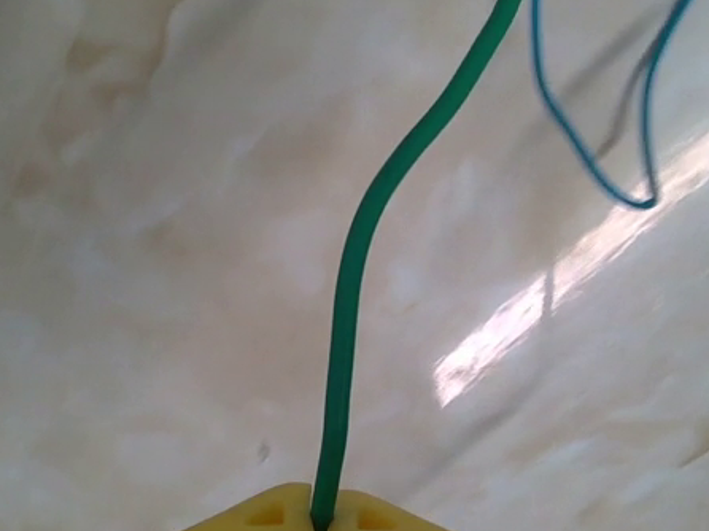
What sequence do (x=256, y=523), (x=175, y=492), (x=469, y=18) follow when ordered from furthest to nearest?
(x=175, y=492), (x=469, y=18), (x=256, y=523)

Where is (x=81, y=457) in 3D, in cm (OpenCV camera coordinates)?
(-8.6, 6.1, 19.0)

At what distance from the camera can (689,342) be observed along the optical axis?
0.17 meters

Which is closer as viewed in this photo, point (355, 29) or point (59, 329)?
point (355, 29)

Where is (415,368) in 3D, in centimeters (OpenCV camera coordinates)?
(1.7, 2.9, 17.4)

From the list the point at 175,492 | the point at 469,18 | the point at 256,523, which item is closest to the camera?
the point at 256,523

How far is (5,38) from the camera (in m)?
0.15

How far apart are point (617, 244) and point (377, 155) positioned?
0.06m

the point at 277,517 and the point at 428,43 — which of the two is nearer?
the point at 277,517

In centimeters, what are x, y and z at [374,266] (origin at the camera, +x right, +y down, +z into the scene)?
(0.5, 0.0, 16.4)

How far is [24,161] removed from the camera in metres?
0.16

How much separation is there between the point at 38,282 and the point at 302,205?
0.08 metres

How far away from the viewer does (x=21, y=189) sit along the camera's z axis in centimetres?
16.1

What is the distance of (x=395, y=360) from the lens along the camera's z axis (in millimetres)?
174

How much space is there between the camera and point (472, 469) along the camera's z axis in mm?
185

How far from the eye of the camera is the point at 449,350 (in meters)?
0.17

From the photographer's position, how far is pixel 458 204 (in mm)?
158

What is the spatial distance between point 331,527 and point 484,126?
0.343 ft

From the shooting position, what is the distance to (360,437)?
18.3 centimetres

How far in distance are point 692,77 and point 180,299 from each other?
13.6 cm

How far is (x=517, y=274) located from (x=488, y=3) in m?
0.07

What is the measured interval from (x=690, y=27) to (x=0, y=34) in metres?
0.16

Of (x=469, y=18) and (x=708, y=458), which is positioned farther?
(x=708, y=458)
